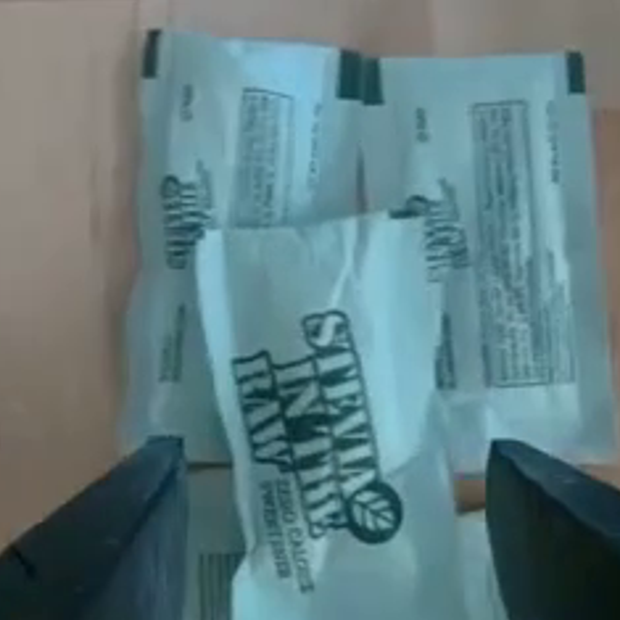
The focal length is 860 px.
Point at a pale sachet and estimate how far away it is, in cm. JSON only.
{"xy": [320, 312], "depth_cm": 12.3}
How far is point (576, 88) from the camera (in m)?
0.132
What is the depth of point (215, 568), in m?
0.124
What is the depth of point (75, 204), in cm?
12.5
